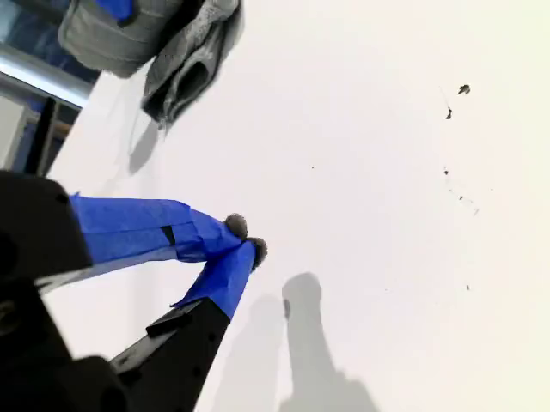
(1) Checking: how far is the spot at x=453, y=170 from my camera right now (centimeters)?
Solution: 11.9 cm.
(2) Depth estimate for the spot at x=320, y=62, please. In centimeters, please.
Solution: 18.8 cm.
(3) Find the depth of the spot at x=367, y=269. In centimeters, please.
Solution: 13.1 cm.
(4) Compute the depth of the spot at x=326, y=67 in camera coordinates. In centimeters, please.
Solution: 18.3 cm.
